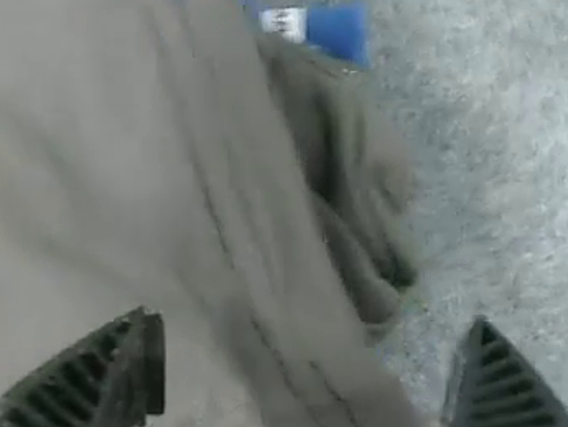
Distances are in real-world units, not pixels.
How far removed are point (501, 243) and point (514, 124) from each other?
31 millimetres

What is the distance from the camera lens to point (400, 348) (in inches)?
8.23

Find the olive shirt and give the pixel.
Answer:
(7, 244)

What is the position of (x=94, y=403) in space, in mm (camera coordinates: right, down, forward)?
(-24, 25, 94)

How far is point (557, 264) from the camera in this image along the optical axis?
0.209 metres

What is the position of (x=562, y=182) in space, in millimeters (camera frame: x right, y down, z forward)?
(73, -8, 206)

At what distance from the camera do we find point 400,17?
19.7cm

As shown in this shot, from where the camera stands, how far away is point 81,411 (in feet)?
0.301

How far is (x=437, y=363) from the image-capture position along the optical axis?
21.0cm

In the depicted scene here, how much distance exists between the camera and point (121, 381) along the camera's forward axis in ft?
0.322

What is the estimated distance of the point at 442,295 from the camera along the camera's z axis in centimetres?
20.8

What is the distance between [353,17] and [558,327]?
101 mm

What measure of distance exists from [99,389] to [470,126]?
13.7 centimetres

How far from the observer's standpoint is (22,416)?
8.6 cm
